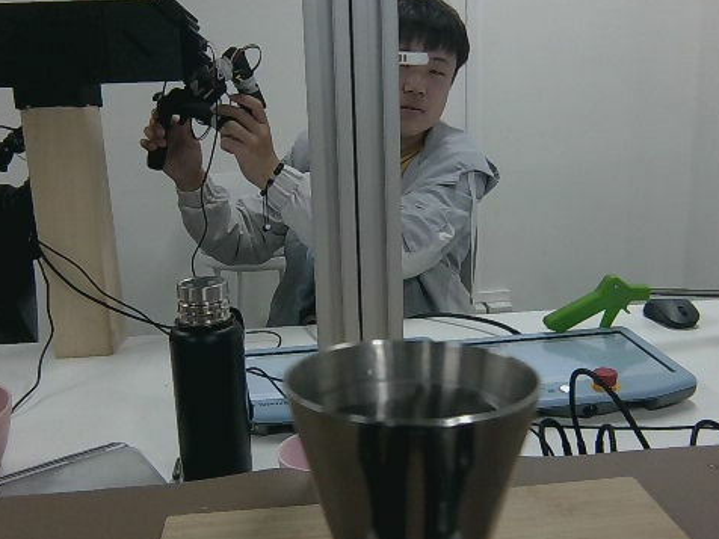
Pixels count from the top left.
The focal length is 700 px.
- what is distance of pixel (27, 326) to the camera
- 1.55 meters
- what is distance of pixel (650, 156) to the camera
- 2.53 meters
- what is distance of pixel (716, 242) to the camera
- 2.47 meters
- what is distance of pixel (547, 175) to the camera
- 2.52 meters
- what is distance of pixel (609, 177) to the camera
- 2.54 meters
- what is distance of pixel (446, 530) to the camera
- 0.15 meters
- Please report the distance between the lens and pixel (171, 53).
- 1.04 meters
